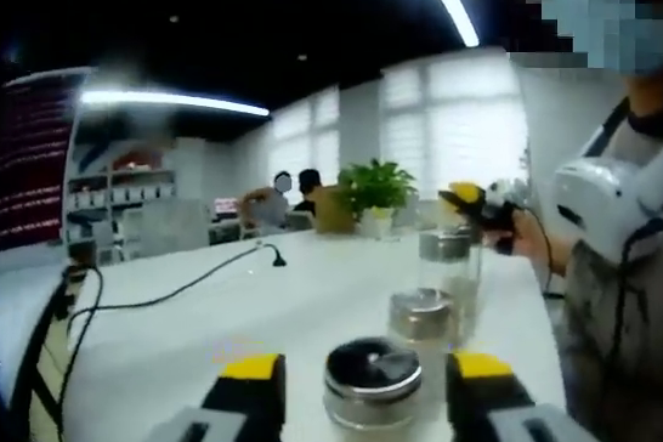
### Destination is the shorter jar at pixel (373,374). Moving the potted plant there: closer to the camera or farther from the camera?
closer

### Does the width of the potted plant fall short of 26 cm? Reply YES or NO.
NO

### Does the shorter jar need to move down or up in the image so that it reaches the potted plant?
up

